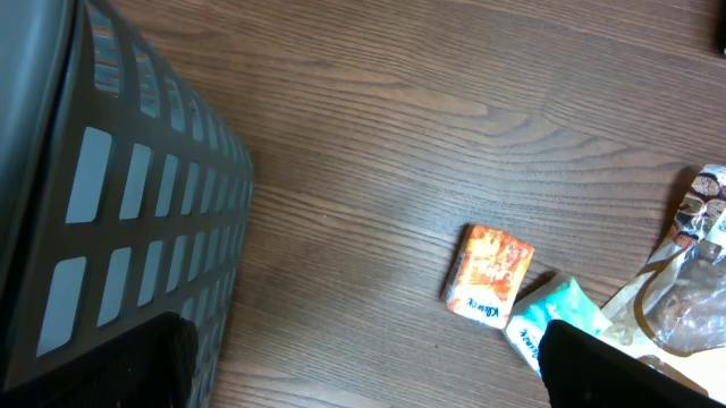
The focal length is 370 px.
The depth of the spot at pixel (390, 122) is 33.5 centimeters.
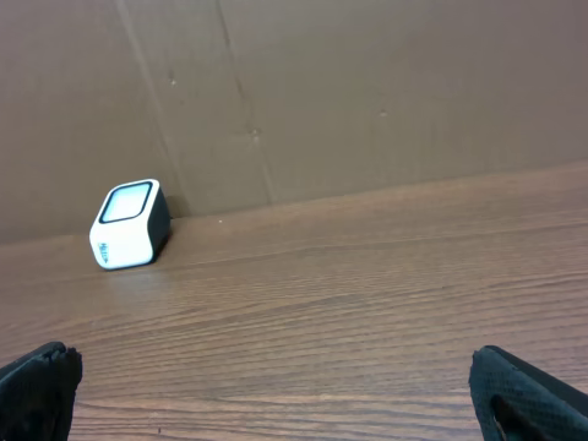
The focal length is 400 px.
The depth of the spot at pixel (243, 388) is 32.6 centimeters.
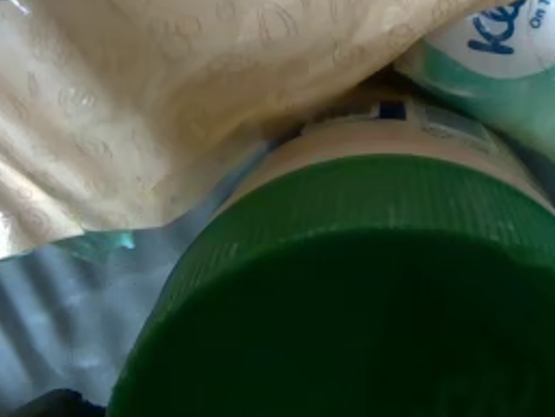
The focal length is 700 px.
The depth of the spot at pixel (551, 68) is 11.7 centimeters.
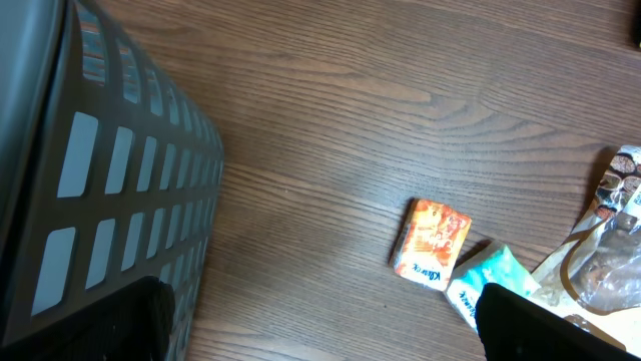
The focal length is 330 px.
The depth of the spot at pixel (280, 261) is 33.5 centimeters.
